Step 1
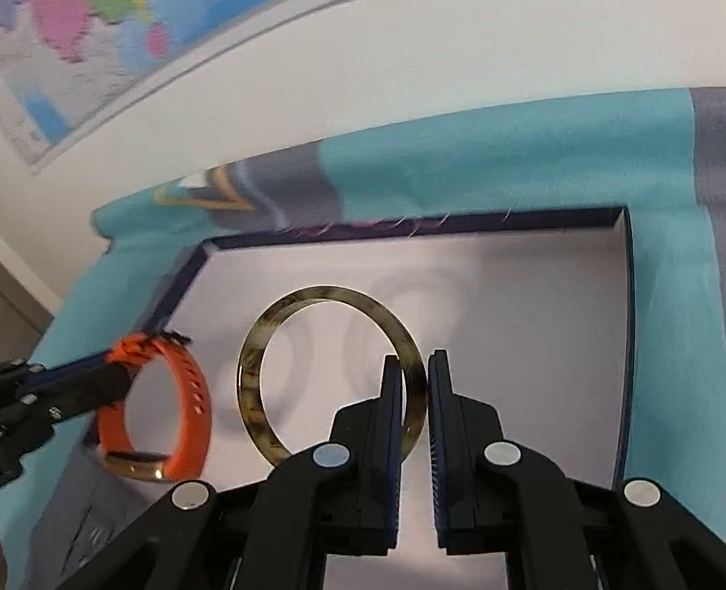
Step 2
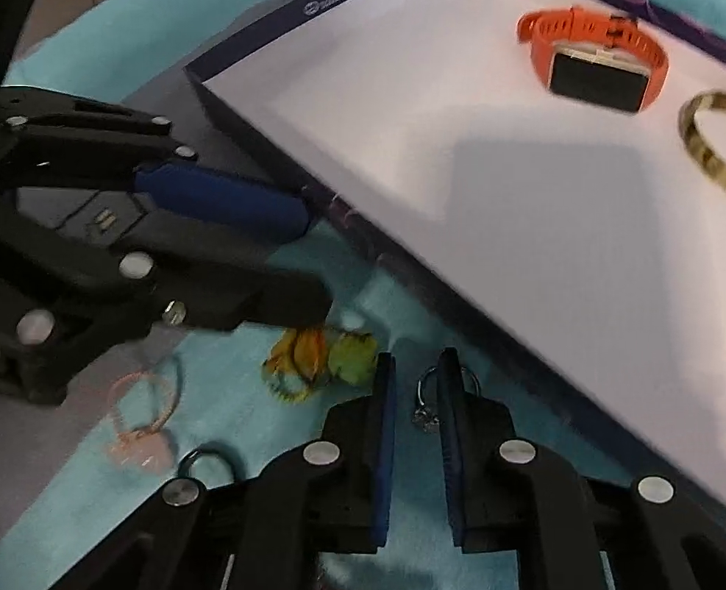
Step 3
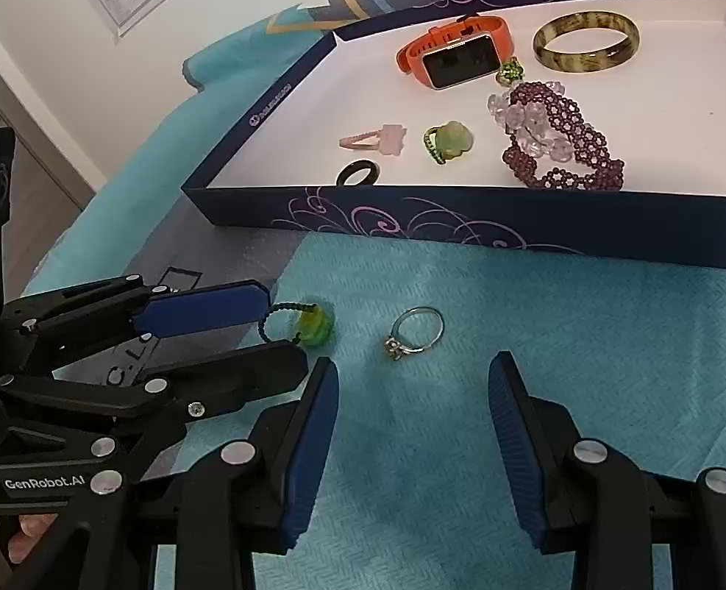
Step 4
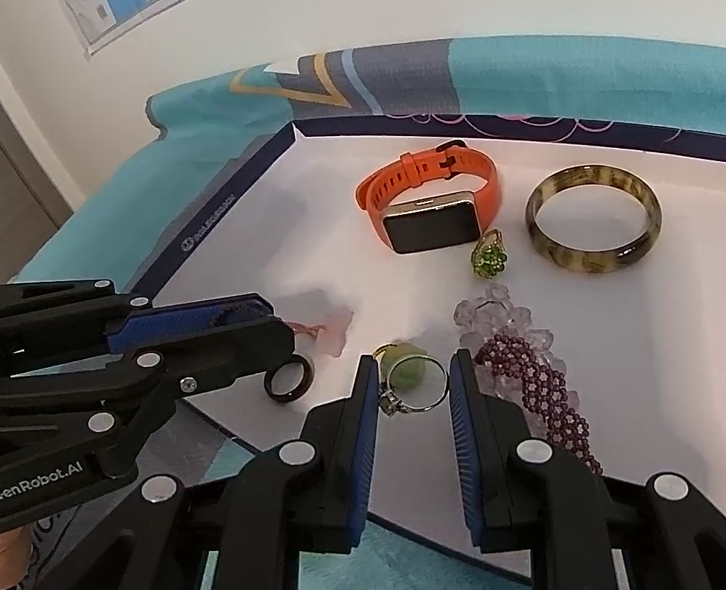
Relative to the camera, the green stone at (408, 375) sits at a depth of 6.3 inches.
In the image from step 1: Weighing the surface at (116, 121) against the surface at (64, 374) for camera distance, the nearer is the surface at (64, 374).
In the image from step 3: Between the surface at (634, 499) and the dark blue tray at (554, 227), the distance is 3.6 inches.
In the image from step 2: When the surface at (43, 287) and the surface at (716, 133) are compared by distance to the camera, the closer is the surface at (43, 287).
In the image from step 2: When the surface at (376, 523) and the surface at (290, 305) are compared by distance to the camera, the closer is the surface at (376, 523).
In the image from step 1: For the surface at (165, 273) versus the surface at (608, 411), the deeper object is the surface at (165, 273).
